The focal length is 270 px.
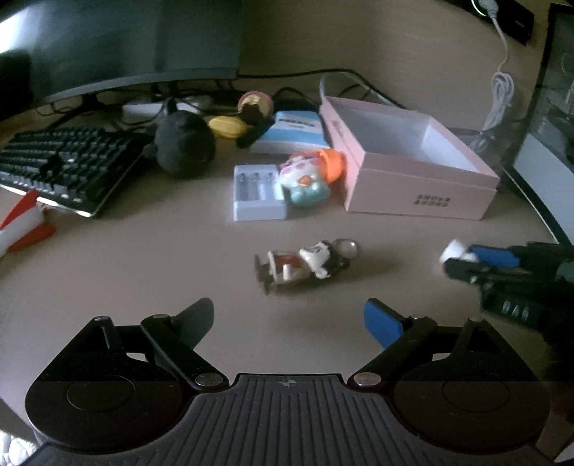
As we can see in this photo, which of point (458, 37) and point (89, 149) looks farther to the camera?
point (458, 37)

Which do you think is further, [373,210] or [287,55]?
[287,55]

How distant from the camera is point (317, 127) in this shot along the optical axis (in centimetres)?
31.9

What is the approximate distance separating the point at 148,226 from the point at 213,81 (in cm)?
35.4

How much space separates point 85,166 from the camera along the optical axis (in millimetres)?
234

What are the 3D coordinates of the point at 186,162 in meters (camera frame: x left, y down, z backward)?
(0.104, -0.078, -0.257)

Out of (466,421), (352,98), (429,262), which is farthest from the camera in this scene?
(352,98)

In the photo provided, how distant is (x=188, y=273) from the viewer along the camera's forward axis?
19.8cm

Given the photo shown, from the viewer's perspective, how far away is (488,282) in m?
0.15

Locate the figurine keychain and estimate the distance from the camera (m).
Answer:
(304, 263), 0.183 m

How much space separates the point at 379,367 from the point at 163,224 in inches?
8.77

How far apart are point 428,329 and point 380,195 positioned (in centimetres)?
19.0

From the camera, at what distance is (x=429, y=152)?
1.286 ft

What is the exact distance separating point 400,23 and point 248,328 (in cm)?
51.2

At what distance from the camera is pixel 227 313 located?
0.585 ft

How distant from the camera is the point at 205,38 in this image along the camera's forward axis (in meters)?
0.28

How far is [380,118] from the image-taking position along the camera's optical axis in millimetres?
377

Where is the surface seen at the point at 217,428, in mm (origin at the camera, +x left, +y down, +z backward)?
(14, 38, -43)
